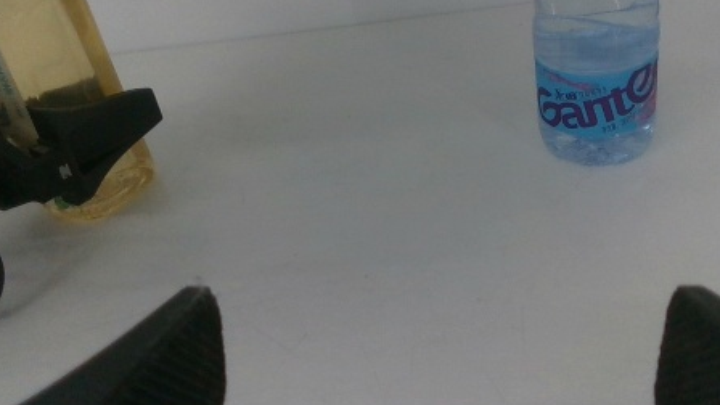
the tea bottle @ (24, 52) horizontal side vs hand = left
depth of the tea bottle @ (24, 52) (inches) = 14.8
